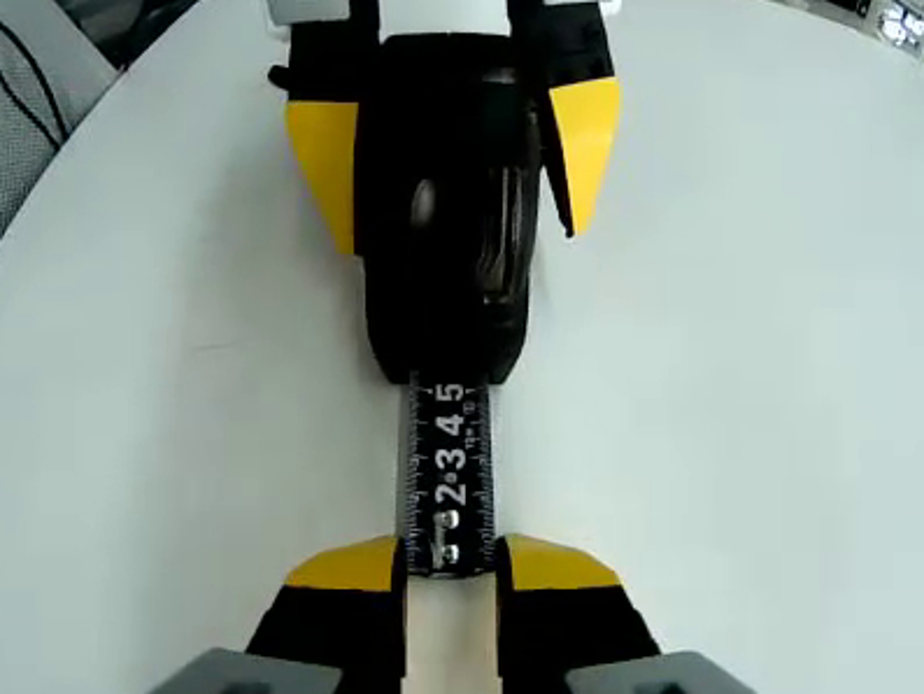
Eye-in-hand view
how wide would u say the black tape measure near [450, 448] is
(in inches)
0.9 inches
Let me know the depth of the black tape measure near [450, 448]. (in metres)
0.126 metres
